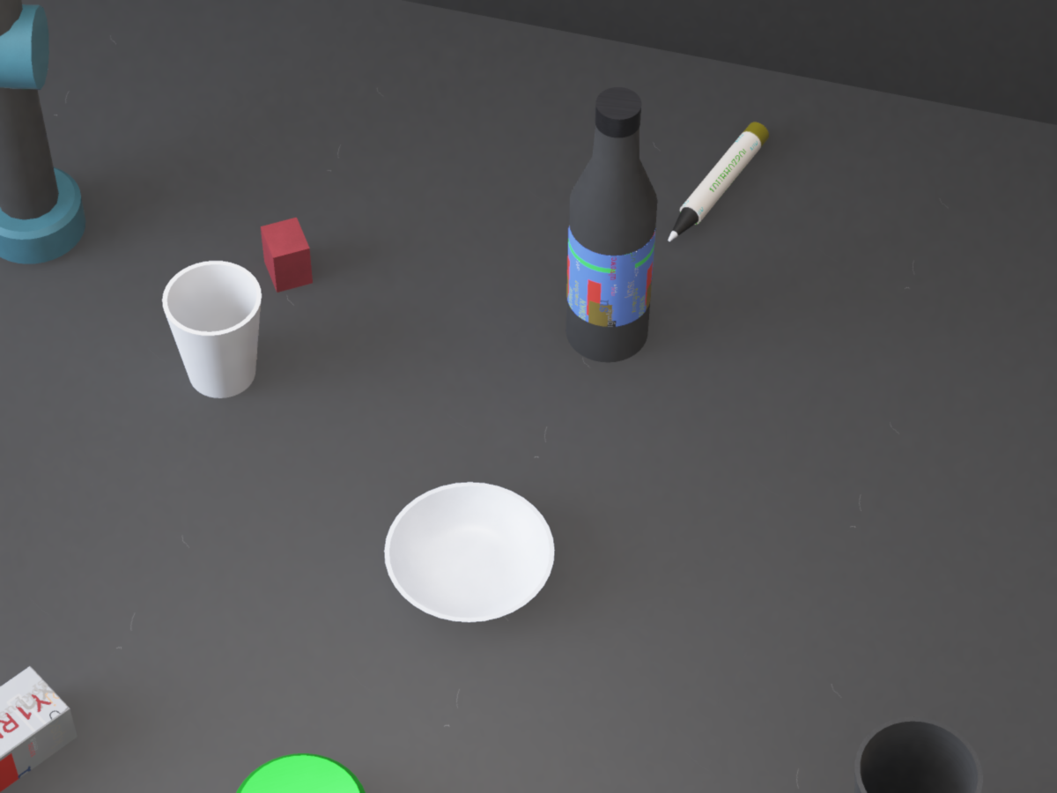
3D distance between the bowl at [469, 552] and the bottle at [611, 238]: 0.23 metres
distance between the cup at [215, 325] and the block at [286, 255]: 0.08 metres
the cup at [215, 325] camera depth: 1.75 metres
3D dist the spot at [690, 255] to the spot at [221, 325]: 0.35 metres
